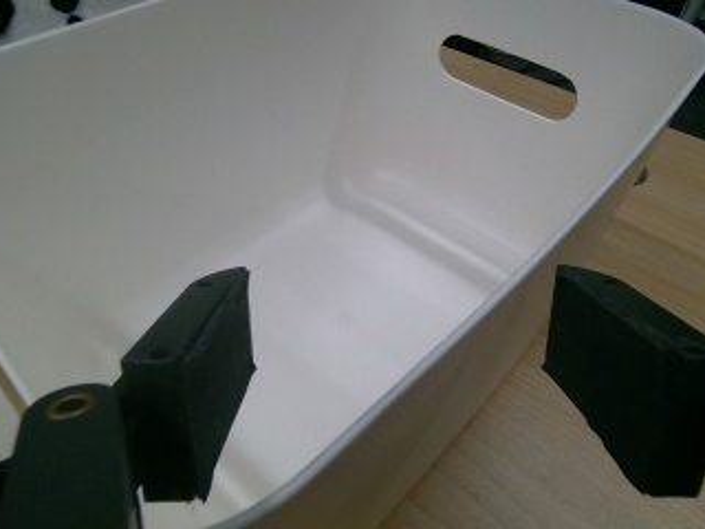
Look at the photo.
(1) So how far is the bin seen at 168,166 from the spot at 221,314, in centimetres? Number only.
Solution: 20.3
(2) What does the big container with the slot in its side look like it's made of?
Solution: Smooth plastic
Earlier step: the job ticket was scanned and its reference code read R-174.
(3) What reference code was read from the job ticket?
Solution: R-174
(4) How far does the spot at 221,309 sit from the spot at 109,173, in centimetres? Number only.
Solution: 19.4
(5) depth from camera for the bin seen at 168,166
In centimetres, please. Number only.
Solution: 25.8
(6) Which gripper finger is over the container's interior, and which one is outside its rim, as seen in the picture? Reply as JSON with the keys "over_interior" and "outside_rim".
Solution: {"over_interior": "left finger", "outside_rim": "right finger"}
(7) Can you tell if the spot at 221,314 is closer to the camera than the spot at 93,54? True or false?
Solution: true
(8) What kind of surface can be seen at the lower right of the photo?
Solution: Light wood-grain surface
